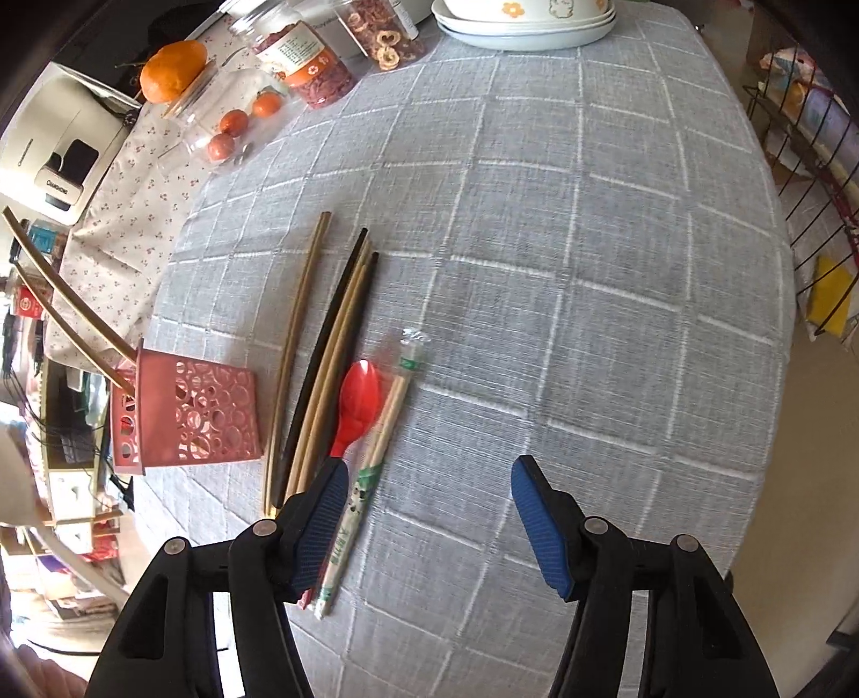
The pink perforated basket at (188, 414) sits 16 centimeters from the camera.
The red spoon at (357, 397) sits 18 centimeters from the camera.
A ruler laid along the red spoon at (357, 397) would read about 5 centimeters.
